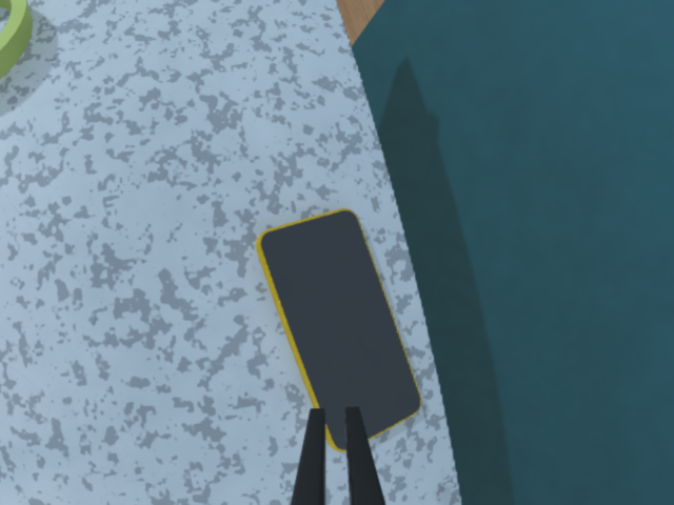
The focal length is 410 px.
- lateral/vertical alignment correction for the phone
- 5 mm right and 7 mm up
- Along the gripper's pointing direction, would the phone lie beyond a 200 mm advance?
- No
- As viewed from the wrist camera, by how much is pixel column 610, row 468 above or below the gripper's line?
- 206 mm down
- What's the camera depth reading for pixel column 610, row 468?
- 340 mm
